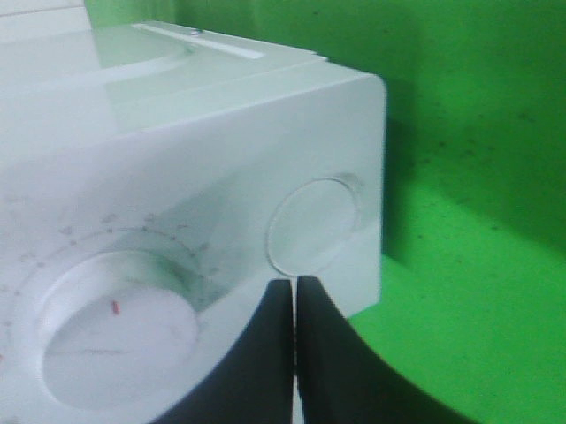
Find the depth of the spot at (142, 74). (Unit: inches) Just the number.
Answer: 6.0
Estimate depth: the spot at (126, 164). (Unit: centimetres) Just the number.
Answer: 10.2
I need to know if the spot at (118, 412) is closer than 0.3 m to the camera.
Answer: Yes
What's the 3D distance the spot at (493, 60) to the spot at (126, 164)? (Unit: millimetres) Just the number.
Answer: 98
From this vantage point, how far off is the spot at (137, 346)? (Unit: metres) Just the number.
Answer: 0.106
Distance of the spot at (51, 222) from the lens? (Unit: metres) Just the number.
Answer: 0.100
